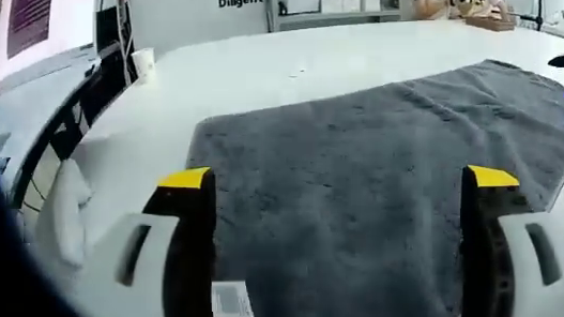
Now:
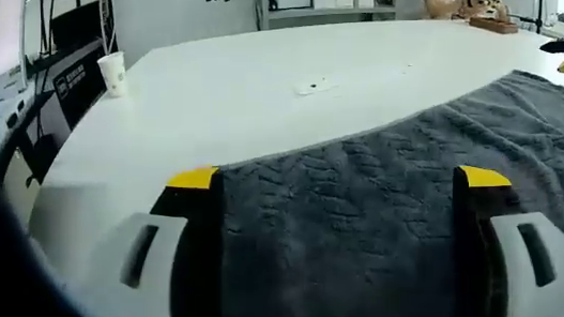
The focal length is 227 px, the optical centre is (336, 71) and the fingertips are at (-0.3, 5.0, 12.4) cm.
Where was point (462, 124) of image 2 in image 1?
[408, 95]
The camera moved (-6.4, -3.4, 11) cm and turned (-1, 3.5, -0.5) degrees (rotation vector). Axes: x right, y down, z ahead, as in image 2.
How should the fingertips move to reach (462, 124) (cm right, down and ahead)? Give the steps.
Match in image 1: (408, 95)
Lens distortion: too large to triangulate
Depth by eye ≈ 24.8 cm
Right of the camera ≈ 16.0 cm
Down from the camera ≈ 6.7 cm
From the fingertips = (right, down, depth) − fingertips = (16.0, 6.7, 24.8) − (-0.3, 5.0, 12.4) = (16.3, 1.7, 12.4) cm
Between the fingers? no
